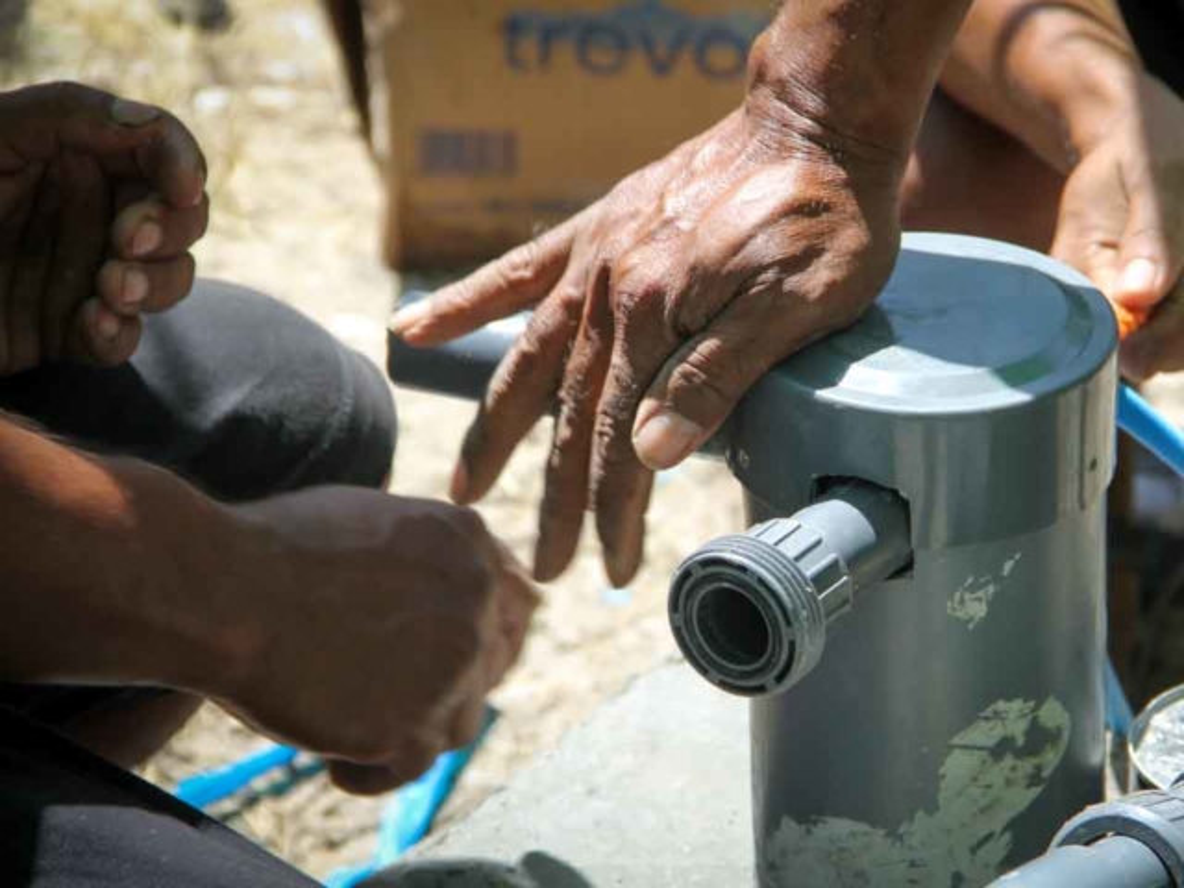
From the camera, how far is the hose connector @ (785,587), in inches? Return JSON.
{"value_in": 30.0}

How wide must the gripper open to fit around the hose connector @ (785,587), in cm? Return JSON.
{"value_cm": 4.1}

